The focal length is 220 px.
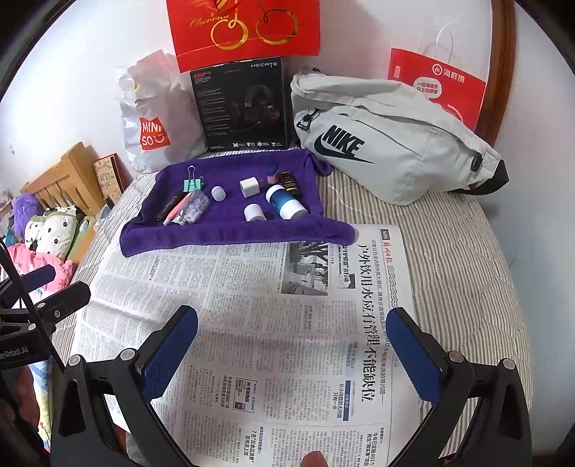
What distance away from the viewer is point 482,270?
27.8 centimetres

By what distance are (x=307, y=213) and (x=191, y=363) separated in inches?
10.33

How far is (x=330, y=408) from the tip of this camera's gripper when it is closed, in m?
0.157

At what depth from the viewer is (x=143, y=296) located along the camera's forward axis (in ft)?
0.908

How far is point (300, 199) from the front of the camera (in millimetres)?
383

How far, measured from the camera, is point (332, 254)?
314mm

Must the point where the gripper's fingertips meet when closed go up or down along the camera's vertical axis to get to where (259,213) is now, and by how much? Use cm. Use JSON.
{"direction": "up", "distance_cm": 8.4}

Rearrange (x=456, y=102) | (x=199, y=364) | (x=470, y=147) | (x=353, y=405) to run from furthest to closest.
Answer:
(x=456, y=102) → (x=470, y=147) → (x=199, y=364) → (x=353, y=405)

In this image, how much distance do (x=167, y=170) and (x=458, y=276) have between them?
618 millimetres

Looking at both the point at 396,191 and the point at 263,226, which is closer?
the point at 263,226

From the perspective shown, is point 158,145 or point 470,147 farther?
point 158,145

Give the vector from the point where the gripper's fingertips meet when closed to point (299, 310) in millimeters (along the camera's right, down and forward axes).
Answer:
(8, 45, 136)

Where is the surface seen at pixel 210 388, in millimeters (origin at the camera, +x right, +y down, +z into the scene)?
(-94, 165, 201)

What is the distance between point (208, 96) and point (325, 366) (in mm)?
557

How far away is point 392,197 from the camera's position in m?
0.362

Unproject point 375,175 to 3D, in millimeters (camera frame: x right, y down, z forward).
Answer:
(145, -120, 354)

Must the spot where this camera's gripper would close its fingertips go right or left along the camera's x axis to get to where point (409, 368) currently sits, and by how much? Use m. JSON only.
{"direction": "right", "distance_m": 0.050}

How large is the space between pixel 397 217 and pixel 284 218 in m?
0.198

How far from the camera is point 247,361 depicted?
22.2 centimetres

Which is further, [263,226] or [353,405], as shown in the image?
[263,226]

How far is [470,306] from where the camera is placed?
0.243 m

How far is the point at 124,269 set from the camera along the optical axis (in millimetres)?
311

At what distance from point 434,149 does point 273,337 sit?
342mm

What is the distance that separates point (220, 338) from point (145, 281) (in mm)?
170

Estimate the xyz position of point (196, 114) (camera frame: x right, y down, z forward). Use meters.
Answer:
(-0.239, -0.327, 0.445)

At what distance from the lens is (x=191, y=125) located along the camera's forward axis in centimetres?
44.4

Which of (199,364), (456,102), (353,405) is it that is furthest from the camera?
(456,102)
